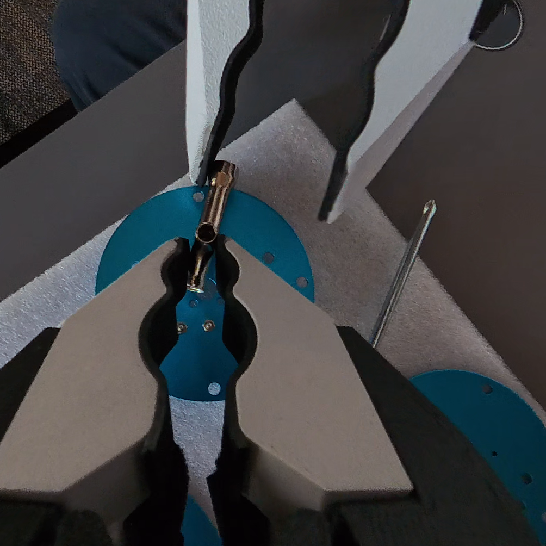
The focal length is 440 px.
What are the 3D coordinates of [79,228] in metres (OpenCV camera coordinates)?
(-0.079, -0.018, 0.166)

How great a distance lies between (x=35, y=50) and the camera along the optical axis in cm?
88.7

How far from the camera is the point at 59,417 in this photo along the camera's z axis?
7.0 cm

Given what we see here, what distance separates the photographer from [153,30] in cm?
36.4

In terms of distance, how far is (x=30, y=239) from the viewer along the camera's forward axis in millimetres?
161

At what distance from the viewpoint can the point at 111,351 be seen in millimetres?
85

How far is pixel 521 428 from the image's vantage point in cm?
18.9

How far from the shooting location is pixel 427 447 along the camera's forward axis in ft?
0.243

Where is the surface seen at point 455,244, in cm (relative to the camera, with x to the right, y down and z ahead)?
(7.4, -1.2, 20.1)

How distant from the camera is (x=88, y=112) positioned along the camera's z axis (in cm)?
17.6

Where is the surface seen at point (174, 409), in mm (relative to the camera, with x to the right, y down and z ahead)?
(-39, 52, 160)

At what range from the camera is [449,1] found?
128 millimetres
